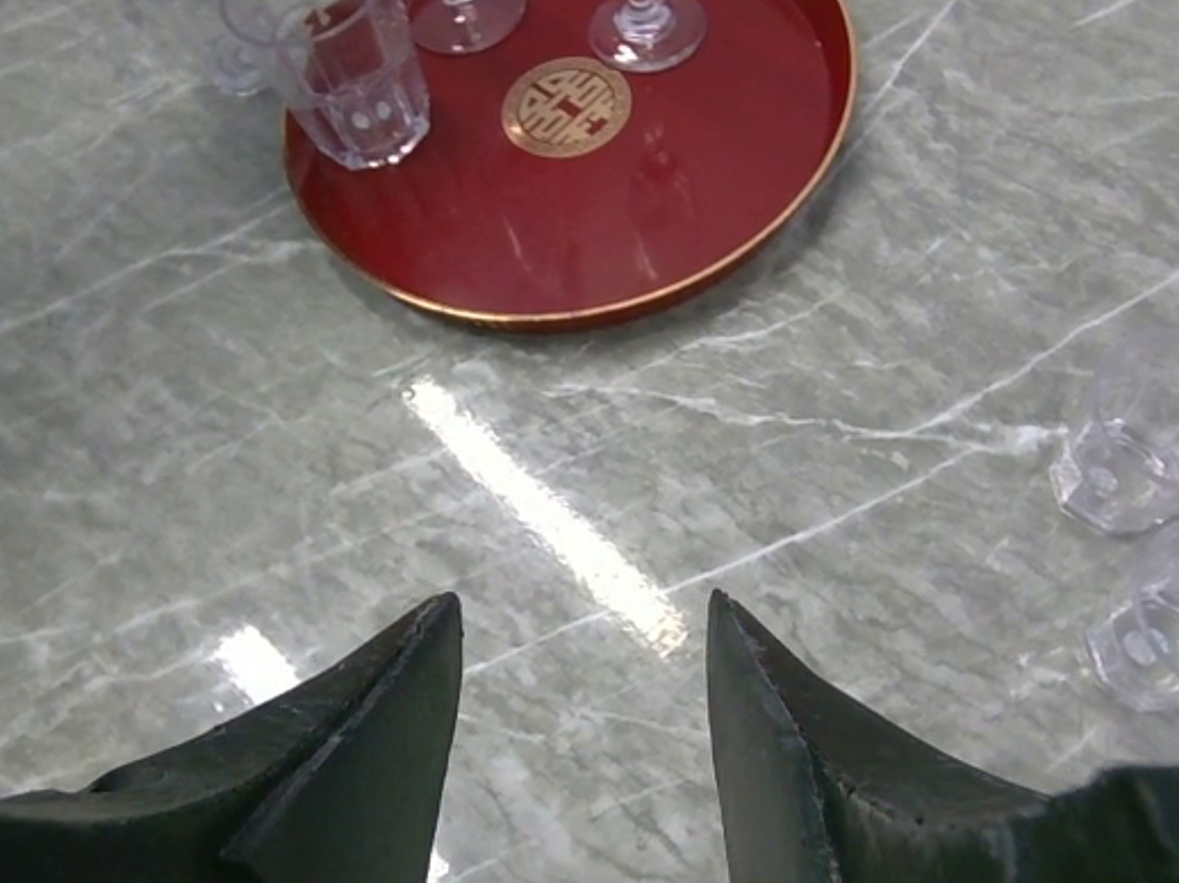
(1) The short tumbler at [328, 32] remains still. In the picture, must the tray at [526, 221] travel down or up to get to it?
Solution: up
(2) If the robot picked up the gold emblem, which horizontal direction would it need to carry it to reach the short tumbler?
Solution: left
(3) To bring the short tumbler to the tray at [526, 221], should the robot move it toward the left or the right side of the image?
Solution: right
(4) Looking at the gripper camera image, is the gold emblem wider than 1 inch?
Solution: yes
